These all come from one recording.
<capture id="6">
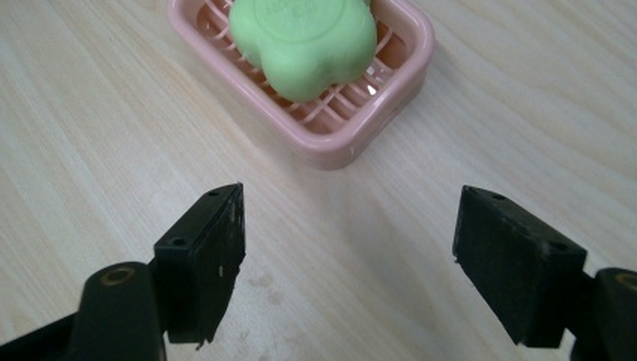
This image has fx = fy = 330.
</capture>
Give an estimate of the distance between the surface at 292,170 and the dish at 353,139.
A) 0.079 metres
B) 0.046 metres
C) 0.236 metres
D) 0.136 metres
B

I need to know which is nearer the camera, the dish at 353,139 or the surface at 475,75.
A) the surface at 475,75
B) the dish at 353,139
B

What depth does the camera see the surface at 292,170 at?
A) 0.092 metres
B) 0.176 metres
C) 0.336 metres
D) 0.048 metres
B

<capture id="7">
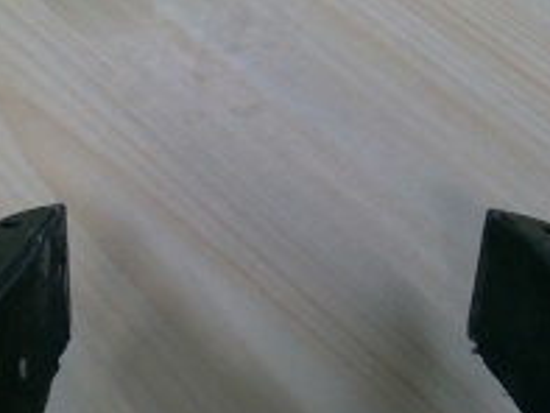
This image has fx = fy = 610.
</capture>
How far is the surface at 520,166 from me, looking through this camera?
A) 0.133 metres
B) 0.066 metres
A

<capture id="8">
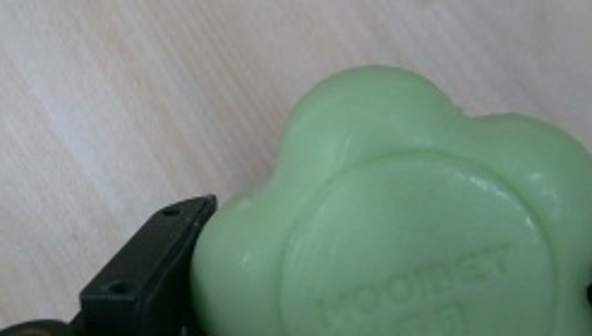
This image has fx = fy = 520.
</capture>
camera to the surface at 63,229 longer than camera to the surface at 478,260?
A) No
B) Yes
B

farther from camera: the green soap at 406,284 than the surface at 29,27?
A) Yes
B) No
B

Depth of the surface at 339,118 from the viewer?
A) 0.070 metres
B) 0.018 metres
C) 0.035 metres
A

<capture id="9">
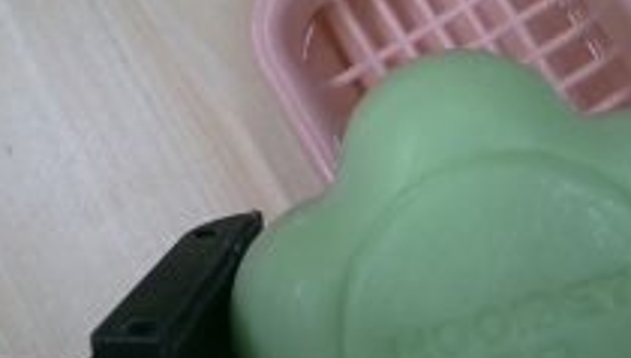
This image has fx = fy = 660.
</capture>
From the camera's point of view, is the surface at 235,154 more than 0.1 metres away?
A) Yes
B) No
A

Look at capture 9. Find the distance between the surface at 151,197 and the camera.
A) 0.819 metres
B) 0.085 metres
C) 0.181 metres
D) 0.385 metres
C

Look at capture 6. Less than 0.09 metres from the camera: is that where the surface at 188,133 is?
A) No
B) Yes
A

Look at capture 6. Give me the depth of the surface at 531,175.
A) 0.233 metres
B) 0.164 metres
B

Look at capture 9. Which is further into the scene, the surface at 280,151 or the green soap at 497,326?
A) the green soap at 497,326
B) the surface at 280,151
B

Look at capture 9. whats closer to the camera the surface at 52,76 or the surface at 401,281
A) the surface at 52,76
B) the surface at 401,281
B

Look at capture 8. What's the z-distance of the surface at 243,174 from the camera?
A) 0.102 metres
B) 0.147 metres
B

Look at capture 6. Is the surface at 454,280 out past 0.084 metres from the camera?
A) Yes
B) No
A

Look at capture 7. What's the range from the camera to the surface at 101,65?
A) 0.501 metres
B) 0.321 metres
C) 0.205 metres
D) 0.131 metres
D

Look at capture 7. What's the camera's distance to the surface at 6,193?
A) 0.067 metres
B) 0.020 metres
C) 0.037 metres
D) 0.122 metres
D

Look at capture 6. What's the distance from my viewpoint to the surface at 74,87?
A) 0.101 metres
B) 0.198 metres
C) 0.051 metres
B

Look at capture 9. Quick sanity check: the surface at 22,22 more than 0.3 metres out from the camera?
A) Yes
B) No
B

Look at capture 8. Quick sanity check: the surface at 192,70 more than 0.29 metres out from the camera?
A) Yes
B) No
B

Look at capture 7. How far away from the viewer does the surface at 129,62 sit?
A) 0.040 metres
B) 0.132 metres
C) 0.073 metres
B

